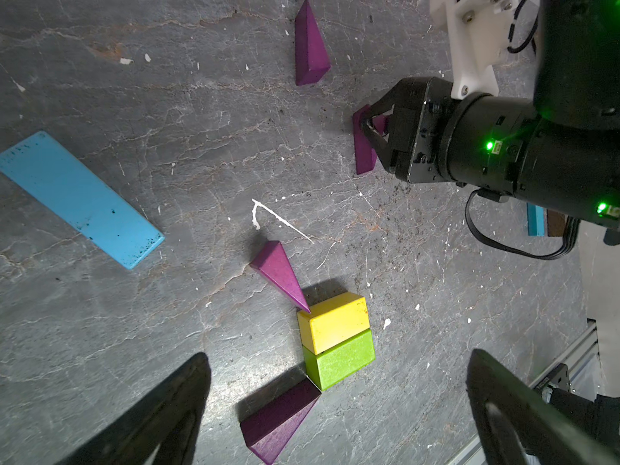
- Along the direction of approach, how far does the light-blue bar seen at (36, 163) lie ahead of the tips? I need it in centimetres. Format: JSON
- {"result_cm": 8.5}
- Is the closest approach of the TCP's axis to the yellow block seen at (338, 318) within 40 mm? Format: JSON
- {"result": false}
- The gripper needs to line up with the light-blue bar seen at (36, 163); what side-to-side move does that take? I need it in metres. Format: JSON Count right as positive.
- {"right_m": -0.174}
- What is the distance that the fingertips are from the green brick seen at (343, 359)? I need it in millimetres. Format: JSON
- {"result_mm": 150}
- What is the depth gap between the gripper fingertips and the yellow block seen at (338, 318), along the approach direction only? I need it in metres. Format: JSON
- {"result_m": 0.107}
